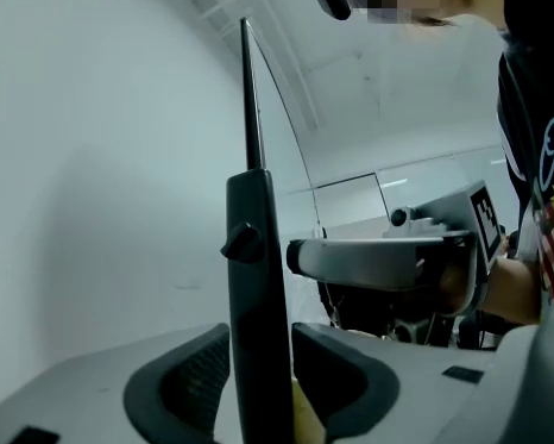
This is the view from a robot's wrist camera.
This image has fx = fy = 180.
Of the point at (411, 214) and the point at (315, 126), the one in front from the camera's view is the point at (411, 214).
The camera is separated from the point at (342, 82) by 206 centimetres.
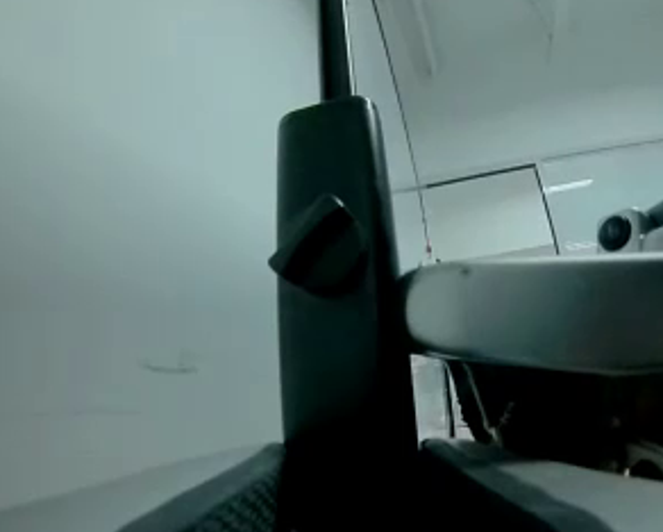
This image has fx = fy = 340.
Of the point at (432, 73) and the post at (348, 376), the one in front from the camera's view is the post at (348, 376).
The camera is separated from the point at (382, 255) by 10 centimetres.
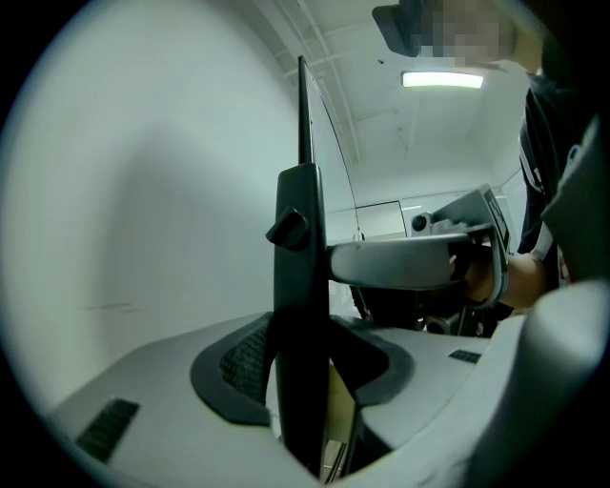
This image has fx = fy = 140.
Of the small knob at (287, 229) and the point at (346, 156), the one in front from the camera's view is the small knob at (287, 229).
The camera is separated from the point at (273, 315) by 10 centimetres.
